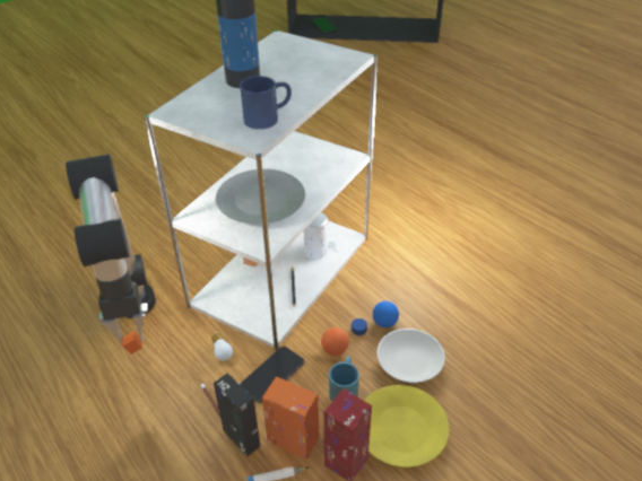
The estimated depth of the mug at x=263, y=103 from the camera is 3.9 feet.
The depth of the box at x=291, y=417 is 4.1 feet.
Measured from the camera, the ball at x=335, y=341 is 4.9 feet away.
